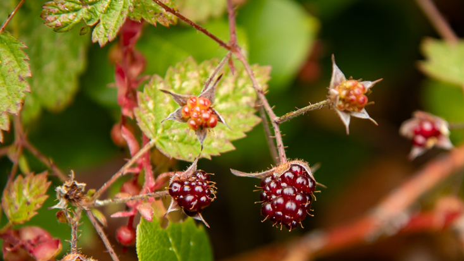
Teleop here, how wide is the ripe dark blackberry @ (287, 196) so I can set the jaws in millimetres?
Answer:
11 millimeters
The green serrated leaf @ (191, 84): how wide in millimetres?
Answer:
24 millimeters
